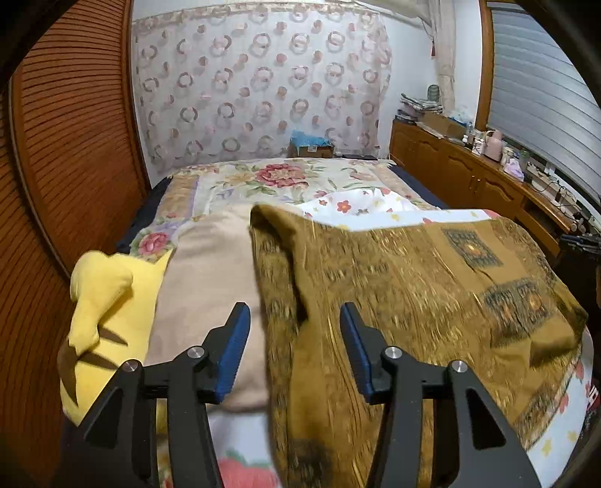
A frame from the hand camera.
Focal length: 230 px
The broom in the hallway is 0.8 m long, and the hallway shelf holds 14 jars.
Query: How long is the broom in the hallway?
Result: The broom in the hallway is 0.8 m long.
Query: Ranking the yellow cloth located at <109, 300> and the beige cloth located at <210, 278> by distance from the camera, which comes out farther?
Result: The yellow cloth.
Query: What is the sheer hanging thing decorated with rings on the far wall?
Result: It is a curtain.
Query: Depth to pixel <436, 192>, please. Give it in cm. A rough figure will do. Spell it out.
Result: One hundred fifty-two centimetres.
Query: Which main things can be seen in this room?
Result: There is a bed with several cloths on it, a yellow item, a curtain, a window blind and a wooden cabinet with things on top.
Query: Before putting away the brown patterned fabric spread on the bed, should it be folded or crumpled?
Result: Folded
